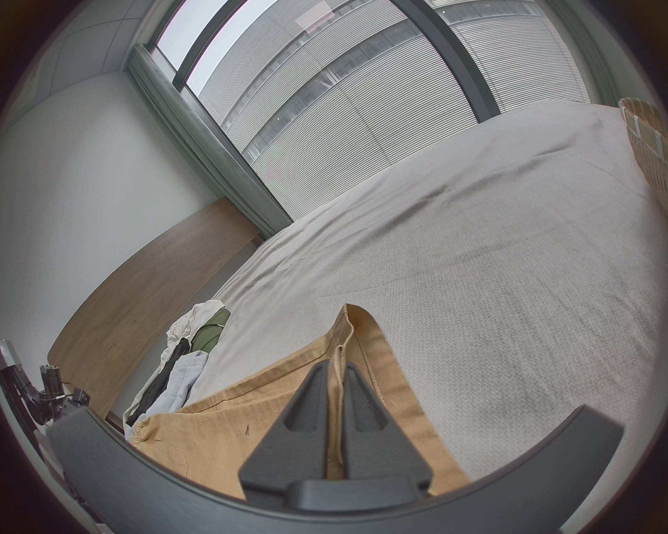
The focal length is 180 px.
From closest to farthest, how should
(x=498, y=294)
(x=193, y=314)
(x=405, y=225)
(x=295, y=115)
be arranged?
(x=498, y=294), (x=405, y=225), (x=193, y=314), (x=295, y=115)

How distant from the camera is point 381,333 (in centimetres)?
12.7

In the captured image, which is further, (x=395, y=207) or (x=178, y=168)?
(x=178, y=168)

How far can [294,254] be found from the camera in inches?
18.14

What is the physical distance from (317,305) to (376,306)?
0.086m

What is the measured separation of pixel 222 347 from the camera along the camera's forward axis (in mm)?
311

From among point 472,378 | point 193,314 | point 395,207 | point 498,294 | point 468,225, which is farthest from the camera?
point 193,314

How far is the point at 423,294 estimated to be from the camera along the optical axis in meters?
0.136

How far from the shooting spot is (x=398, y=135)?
80.3 cm

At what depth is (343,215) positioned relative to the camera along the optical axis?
0.466m

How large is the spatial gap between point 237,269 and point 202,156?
32.85 inches

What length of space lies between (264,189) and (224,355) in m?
1.180

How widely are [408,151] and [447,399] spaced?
3.576 feet

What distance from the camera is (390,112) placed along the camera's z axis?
29.17 inches

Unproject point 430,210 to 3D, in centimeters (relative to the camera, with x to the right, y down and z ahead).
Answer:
(13.4, -7.7, 22.3)

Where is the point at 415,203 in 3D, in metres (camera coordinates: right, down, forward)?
(0.132, -0.101, 0.262)

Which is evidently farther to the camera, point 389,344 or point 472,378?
point 389,344

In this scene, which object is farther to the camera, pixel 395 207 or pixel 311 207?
pixel 311 207

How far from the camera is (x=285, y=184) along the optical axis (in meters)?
1.167

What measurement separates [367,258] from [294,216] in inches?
46.02

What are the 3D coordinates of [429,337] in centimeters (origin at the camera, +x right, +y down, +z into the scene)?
(6.4, 4.6, 10.7)

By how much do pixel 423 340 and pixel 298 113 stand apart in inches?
49.58

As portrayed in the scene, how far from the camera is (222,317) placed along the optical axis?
42.8 centimetres
